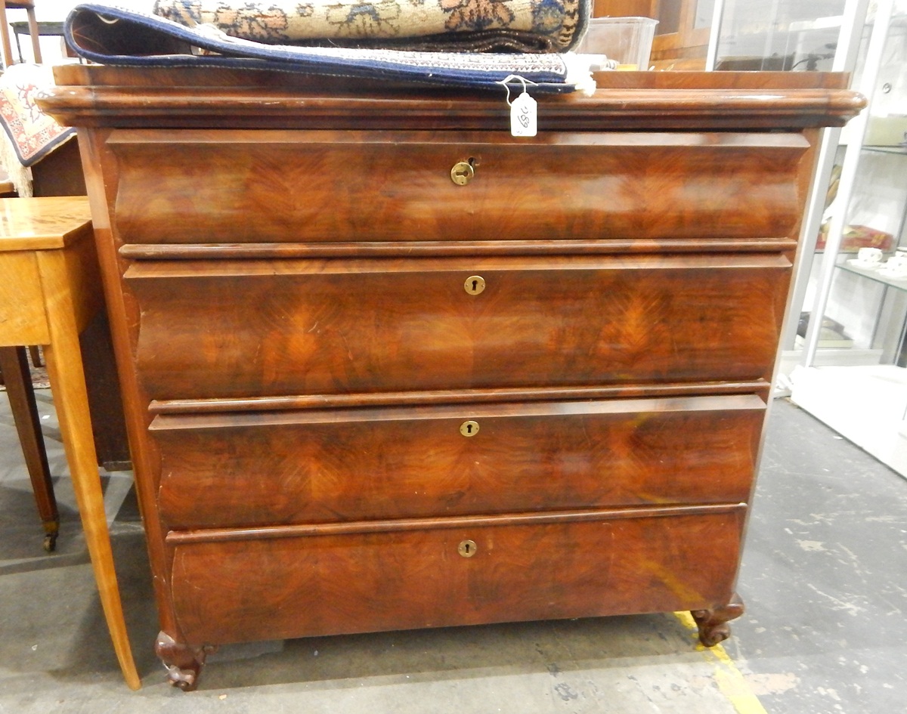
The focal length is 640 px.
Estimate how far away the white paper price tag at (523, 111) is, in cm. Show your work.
Edge pixels: (523, 91), (523, 137)
True size: about 5.6 cm
Apparent size = 137 - 91 = 46 px
Distance = focal length * true size / apparent size = 640 * 5.6 / 46 = 77.9 cm
